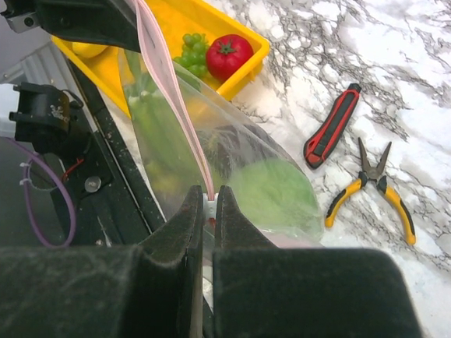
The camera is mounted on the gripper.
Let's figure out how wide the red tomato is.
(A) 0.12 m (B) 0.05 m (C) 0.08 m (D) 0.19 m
C
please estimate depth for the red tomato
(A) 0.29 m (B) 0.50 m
B
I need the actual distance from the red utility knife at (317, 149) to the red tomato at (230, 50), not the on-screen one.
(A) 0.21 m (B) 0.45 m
A
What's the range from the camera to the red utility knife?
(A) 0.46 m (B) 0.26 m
A
